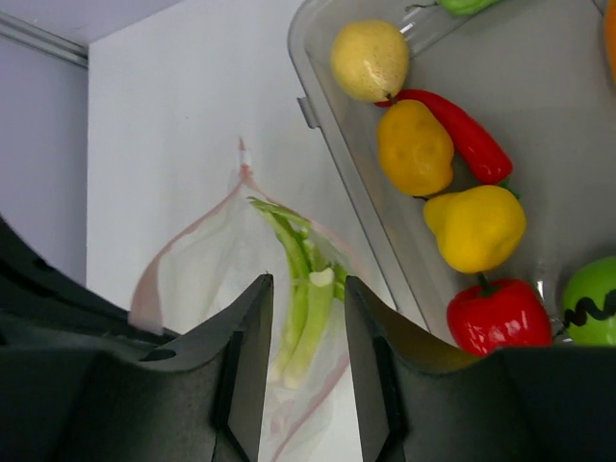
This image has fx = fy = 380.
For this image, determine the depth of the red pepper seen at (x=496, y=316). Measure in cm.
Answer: 29.0cm.
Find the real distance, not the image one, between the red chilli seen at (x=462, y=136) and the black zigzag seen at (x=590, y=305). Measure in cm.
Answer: 17.1cm.
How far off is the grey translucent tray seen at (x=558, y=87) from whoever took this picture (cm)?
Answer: 32.9cm.
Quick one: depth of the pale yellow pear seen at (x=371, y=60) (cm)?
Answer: 34.3cm.
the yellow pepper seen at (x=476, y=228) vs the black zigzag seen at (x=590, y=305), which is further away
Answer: The yellow pepper.
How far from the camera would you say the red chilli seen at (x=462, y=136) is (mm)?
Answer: 340mm.
